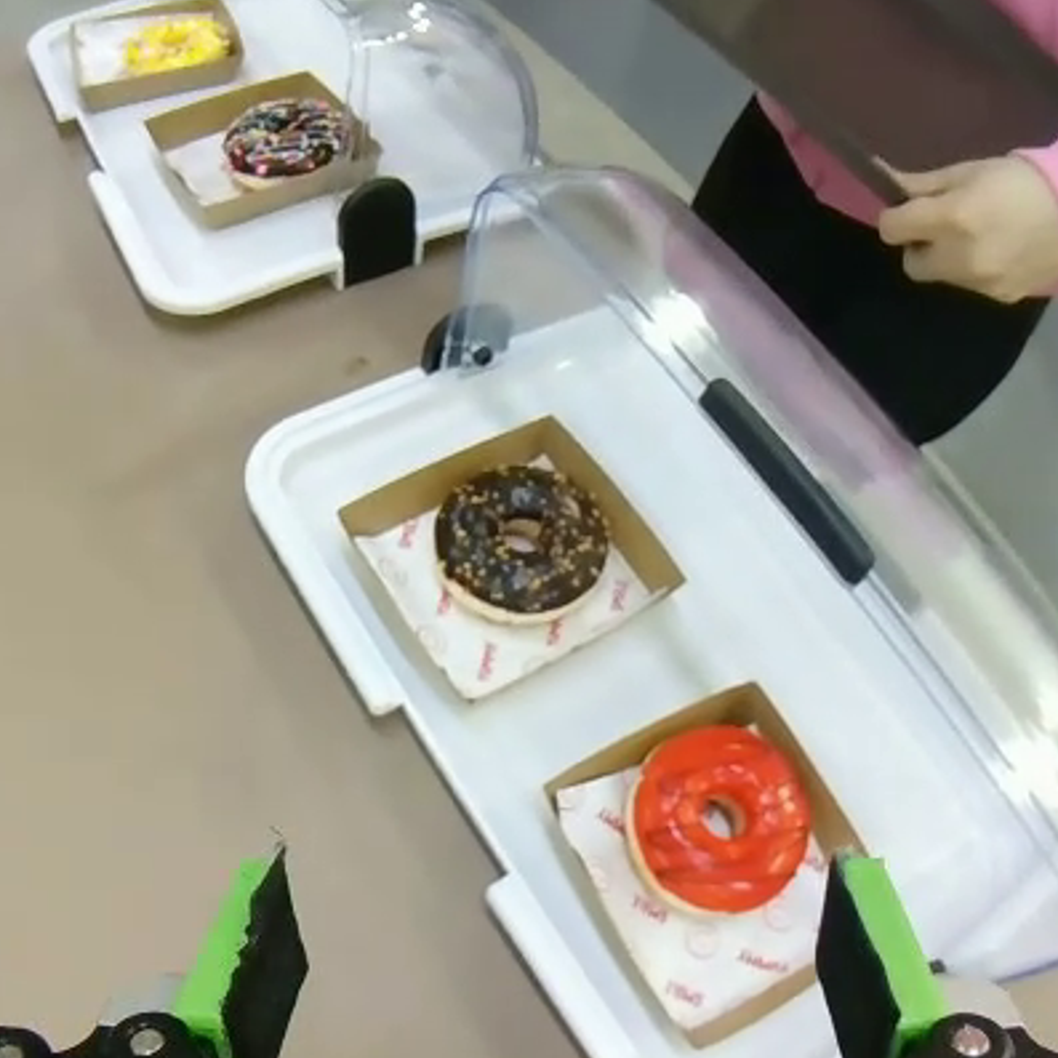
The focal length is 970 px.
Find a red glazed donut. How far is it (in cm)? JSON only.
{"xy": [731, 776], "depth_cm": 45.3}
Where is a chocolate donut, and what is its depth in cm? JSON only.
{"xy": [523, 536], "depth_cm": 51.1}
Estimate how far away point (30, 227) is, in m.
0.60
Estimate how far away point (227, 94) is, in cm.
64.7
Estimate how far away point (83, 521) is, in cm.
50.5
